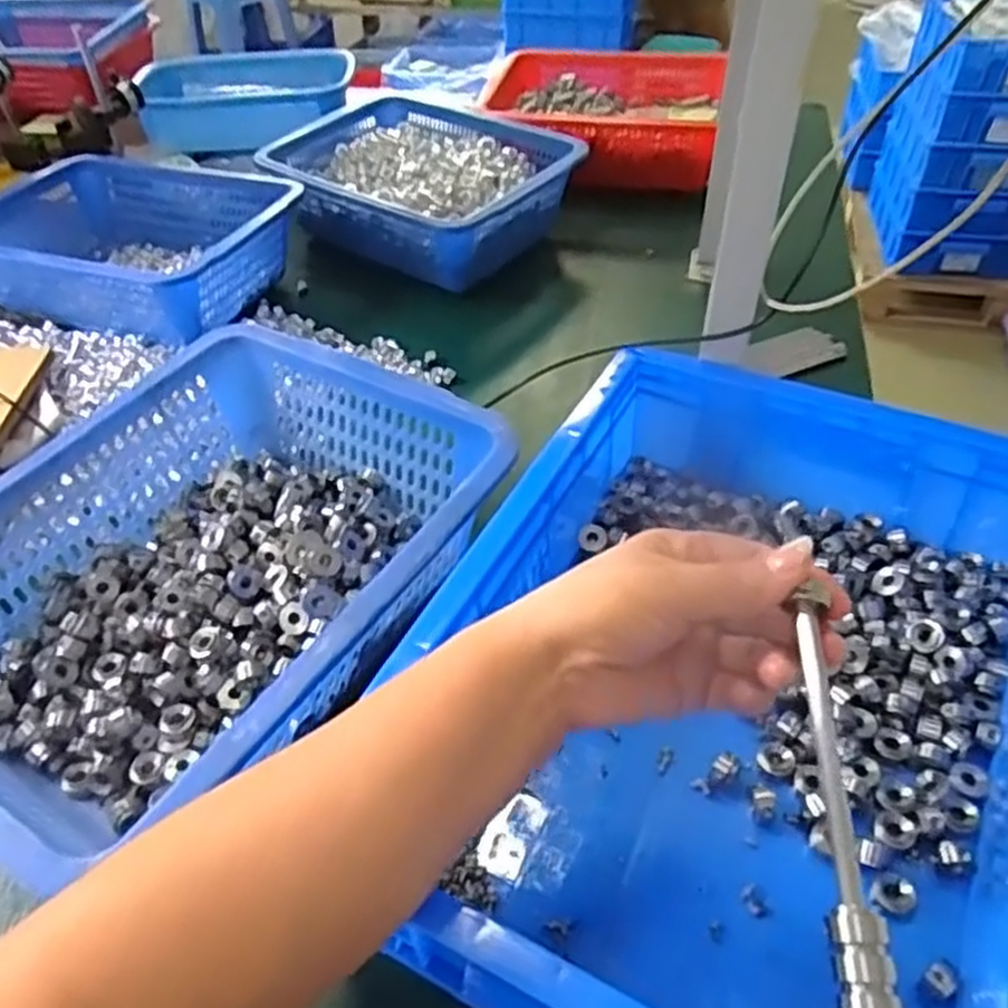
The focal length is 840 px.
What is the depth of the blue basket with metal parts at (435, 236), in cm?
94.1
